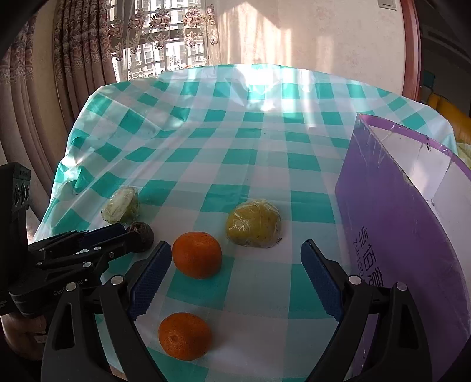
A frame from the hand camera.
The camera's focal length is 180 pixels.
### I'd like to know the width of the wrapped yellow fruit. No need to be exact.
About 57 mm.

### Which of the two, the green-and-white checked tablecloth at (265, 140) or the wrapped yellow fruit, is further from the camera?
The green-and-white checked tablecloth.

